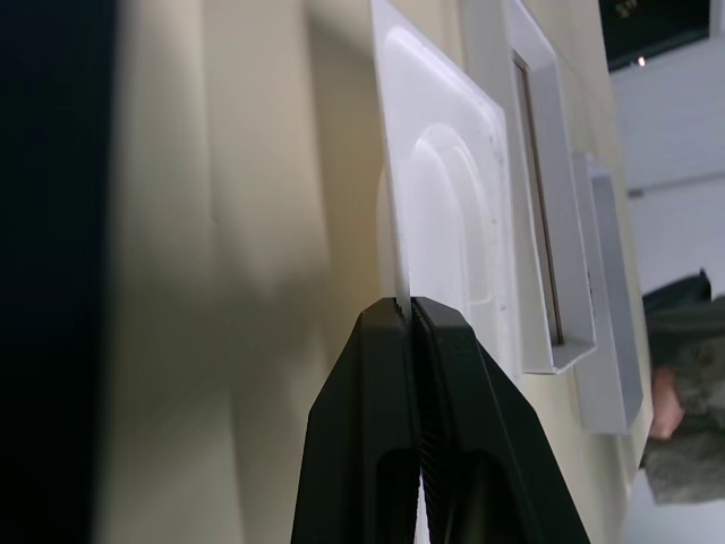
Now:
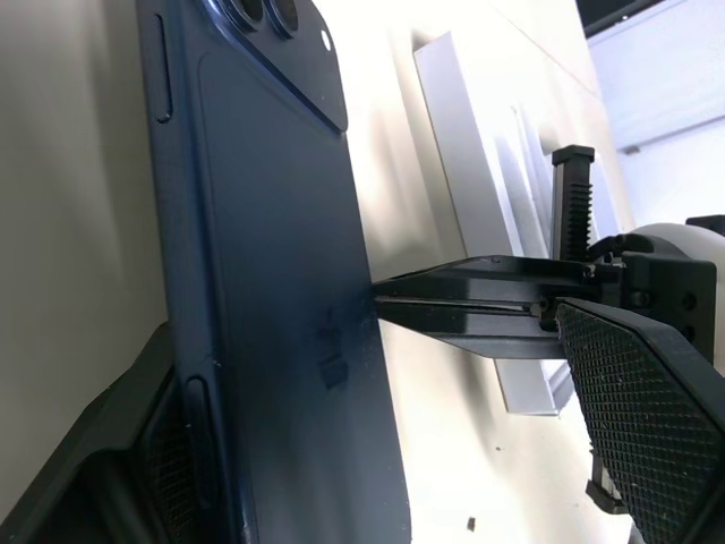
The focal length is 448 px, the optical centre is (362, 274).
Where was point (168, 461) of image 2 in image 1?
on the gripper
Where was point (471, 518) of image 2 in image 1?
out of view
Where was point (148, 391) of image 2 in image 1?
on the gripper
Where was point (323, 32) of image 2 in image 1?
out of view
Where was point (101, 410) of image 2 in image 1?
on the gripper
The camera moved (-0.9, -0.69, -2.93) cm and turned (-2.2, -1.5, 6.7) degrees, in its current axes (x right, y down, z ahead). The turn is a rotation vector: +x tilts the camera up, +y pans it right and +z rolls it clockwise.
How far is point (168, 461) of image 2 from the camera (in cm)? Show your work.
In image 1: it moves with the camera, so can't triangulate
Depth: about 6.3 cm
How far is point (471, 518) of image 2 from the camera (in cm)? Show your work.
In image 1: out of view, so can't triangulate
Depth: about 17.2 cm
